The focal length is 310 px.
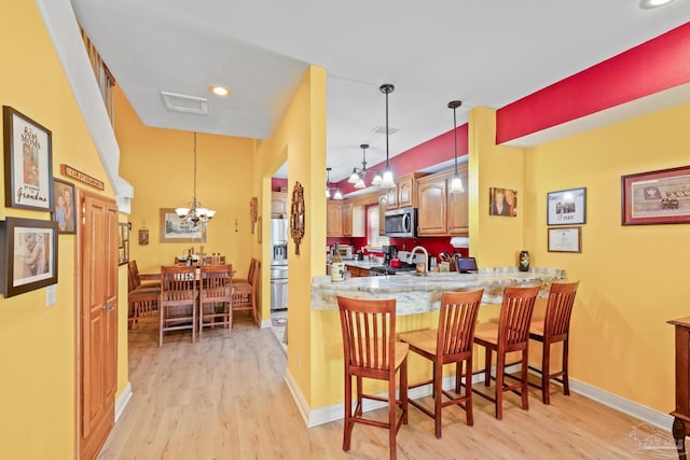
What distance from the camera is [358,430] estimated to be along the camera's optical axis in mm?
2344

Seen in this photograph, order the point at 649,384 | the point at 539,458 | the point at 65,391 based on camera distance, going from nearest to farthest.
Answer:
the point at 65,391 < the point at 539,458 < the point at 649,384

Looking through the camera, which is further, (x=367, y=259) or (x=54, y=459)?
(x=367, y=259)

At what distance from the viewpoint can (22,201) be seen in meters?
1.29

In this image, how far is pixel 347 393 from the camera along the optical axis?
2.08 metres

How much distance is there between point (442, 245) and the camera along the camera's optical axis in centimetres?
473

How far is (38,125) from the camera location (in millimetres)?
1409

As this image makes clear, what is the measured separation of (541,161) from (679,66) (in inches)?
52.3

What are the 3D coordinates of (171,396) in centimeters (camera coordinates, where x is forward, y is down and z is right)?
(284, 153, -158)

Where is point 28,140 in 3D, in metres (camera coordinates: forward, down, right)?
(1.33, -0.38, -1.36)

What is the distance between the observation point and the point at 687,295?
227 cm

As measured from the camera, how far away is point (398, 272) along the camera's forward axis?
457cm

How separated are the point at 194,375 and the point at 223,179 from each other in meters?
4.17

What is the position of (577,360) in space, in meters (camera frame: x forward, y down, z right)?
(2.96, 1.24, 2.21)

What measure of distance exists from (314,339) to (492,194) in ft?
7.63

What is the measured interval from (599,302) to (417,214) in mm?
2311

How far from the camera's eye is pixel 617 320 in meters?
2.67

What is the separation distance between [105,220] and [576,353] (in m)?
4.18

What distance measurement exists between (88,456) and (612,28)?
4359 millimetres

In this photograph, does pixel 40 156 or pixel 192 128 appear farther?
pixel 192 128

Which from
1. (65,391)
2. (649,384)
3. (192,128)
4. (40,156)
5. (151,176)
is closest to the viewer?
(40,156)

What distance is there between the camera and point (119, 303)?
2.56m

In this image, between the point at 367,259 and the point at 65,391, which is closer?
the point at 65,391
